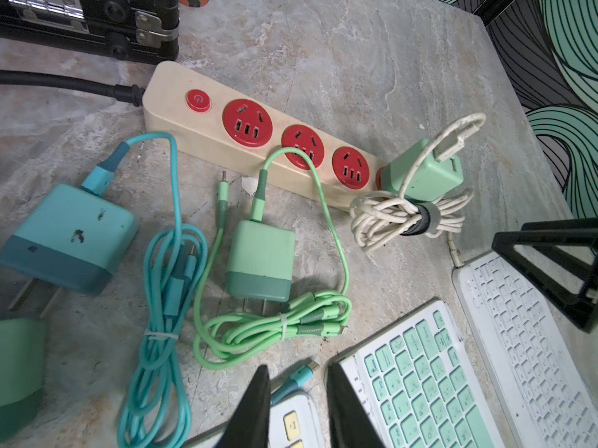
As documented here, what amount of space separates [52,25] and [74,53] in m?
0.028

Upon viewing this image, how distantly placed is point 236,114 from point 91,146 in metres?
0.097

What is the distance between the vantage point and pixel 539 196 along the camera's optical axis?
408 mm

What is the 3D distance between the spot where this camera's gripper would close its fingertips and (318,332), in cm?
7.9

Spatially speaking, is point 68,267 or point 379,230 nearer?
point 68,267

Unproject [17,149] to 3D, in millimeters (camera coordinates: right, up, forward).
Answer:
(-169, 42, 151)

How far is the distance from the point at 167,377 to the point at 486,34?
2.393ft

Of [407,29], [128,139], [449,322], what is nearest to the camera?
[128,139]

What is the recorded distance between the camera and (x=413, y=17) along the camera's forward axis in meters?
0.411

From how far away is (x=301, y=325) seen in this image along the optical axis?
168mm

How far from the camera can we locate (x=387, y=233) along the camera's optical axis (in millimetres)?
175

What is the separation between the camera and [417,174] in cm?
18.1

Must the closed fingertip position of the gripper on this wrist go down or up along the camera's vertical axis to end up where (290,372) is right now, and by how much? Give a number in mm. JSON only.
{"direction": "down", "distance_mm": 47}

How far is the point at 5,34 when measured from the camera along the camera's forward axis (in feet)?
0.517

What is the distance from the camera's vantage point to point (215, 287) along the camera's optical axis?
0.567ft

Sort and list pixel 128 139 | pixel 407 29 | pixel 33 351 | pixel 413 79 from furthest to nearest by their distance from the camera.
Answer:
1. pixel 407 29
2. pixel 413 79
3. pixel 128 139
4. pixel 33 351

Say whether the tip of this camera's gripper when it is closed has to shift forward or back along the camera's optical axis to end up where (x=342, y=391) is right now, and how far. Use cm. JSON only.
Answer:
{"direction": "back", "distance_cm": 1.9}

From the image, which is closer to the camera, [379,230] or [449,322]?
[379,230]

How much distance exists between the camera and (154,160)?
0.180 m

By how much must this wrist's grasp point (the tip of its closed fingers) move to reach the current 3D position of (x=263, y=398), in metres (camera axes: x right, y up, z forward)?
(-0.011, 0.003, -0.019)

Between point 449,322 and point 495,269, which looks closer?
point 449,322

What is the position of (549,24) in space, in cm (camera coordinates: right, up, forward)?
(47.7, 35.6, 48.6)

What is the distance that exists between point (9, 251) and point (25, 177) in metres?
0.057

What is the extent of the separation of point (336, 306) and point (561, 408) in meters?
0.305

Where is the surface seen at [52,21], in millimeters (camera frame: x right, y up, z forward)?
(-147, 113, 152)

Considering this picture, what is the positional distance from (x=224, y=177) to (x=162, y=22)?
0.100m

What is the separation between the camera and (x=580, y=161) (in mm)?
471
